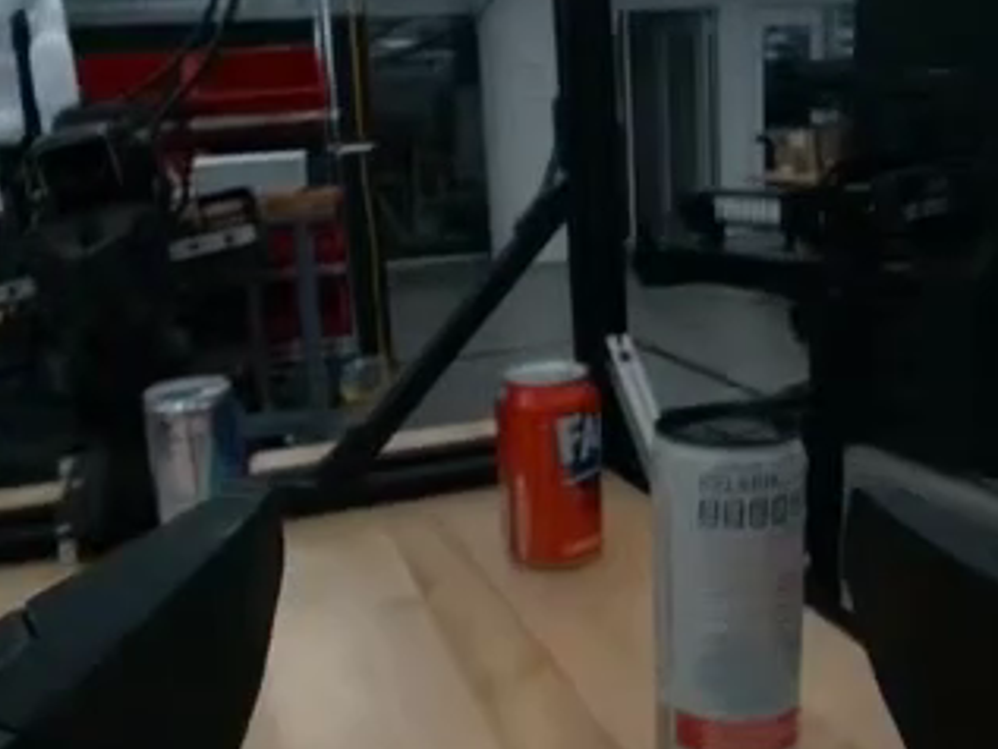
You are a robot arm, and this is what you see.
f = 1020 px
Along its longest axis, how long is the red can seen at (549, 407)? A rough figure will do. 13 cm
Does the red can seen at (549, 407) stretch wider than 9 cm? no
